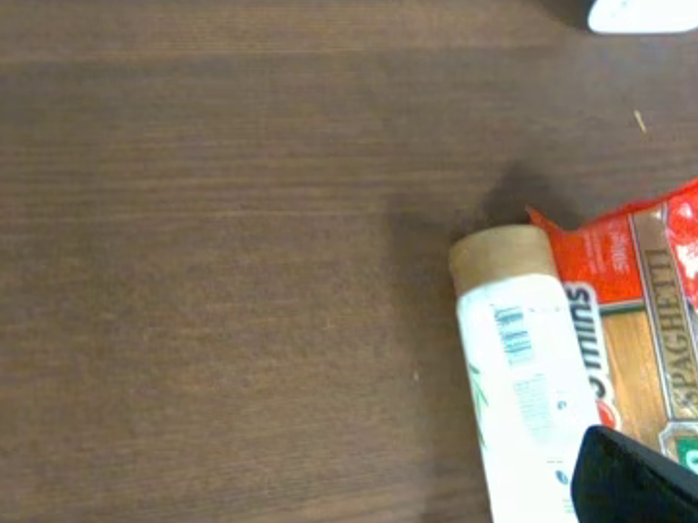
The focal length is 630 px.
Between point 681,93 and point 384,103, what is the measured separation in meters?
0.19

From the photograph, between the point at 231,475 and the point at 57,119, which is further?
the point at 57,119

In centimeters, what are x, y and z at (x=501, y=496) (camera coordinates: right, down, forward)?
(6.5, 10.2, 28.5)

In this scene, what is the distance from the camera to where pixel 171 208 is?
32.3 cm

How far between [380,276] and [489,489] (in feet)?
0.37

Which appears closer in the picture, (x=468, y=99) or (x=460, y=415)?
(x=460, y=415)

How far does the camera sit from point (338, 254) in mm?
334

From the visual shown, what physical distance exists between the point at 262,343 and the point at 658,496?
24.1cm

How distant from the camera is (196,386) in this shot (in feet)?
0.97

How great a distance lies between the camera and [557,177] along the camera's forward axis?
1.242 feet

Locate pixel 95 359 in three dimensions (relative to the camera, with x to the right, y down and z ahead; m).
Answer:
(-0.121, 0.047, 0.290)

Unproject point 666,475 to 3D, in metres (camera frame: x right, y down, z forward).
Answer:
(0.039, 0.027, 0.084)

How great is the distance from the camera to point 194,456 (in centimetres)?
28.5

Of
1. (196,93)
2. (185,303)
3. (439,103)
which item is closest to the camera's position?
(185,303)

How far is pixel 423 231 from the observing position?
0.35m

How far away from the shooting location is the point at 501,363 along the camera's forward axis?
11.58 inches

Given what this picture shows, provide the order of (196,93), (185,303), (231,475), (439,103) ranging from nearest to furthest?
(231,475)
(185,303)
(196,93)
(439,103)

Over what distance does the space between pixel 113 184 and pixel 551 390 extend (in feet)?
0.77

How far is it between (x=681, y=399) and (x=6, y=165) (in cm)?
34.0

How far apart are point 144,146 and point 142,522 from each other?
190mm

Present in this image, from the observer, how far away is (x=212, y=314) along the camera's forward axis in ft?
1.01

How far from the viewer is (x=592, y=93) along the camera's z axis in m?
0.41
